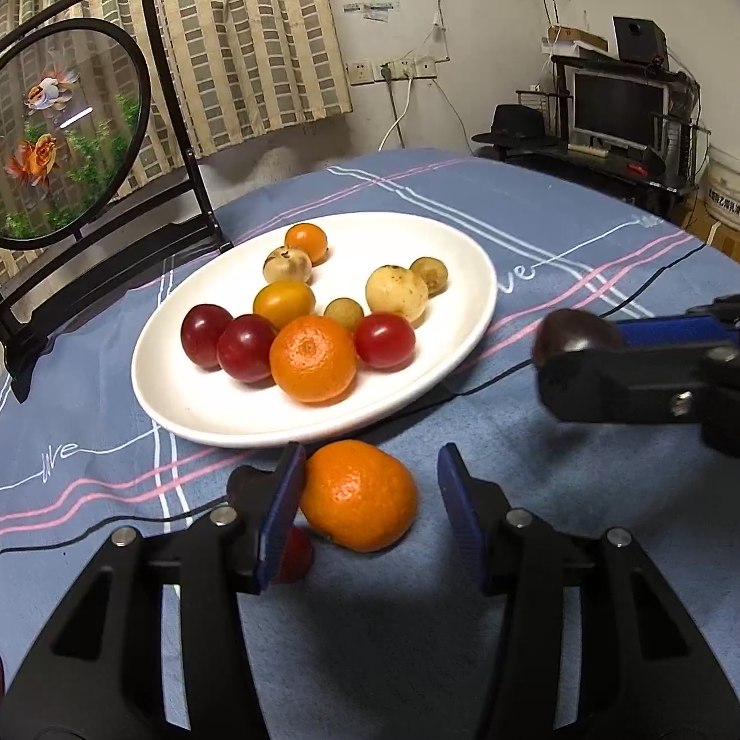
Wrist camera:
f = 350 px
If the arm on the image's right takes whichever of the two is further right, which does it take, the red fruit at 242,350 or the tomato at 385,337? The tomato
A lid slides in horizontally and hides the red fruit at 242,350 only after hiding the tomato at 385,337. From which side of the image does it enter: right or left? Right
